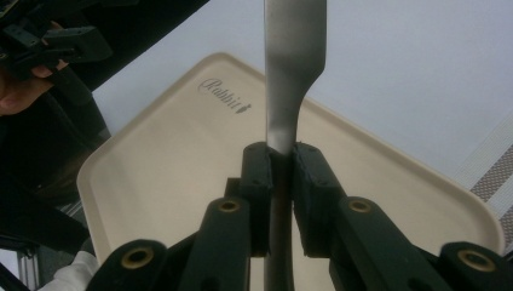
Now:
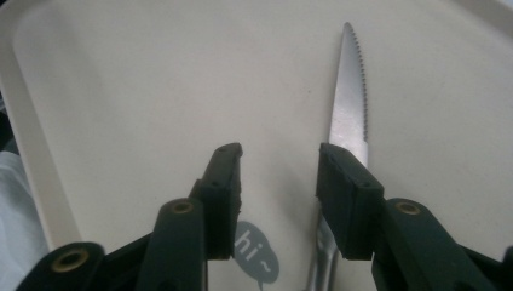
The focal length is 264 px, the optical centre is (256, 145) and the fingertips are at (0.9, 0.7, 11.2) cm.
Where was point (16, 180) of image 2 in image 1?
[87, 270]
